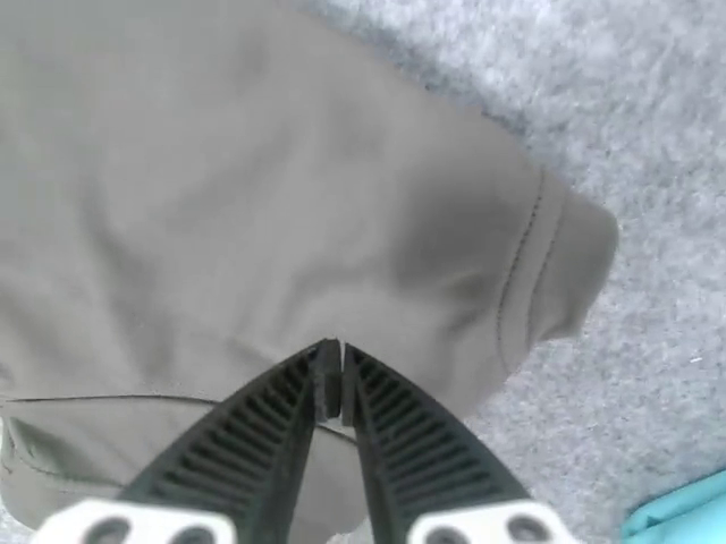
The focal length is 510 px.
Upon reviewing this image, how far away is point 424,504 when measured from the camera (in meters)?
0.08

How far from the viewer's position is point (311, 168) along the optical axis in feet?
0.52

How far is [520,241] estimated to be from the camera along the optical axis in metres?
0.17

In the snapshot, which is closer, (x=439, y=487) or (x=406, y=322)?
(x=439, y=487)

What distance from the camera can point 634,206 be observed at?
6.47 inches

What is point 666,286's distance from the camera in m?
0.17

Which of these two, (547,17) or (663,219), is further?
(663,219)

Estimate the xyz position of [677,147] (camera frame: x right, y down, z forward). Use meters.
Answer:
(0.094, -0.038, 0.158)

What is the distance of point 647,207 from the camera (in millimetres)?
165

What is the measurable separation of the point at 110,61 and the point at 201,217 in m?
0.05

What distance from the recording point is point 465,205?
162 mm

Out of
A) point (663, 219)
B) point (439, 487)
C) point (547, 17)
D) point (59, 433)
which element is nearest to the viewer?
point (439, 487)

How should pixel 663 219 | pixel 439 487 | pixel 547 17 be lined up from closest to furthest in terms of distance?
pixel 439 487, pixel 547 17, pixel 663 219

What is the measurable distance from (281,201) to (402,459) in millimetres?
96

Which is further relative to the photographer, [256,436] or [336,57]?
[336,57]

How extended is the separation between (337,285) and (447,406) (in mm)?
62

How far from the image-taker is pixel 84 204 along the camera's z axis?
0.527 feet

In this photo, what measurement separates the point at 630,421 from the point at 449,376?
0.07m

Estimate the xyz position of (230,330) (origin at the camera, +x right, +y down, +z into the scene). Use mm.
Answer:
(-49, 20, 177)

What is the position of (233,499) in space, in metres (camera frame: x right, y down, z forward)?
(-0.022, 0.036, 0.081)

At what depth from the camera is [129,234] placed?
16.4 centimetres

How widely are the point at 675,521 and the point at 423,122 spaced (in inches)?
7.04

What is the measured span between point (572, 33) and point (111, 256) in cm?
15.6
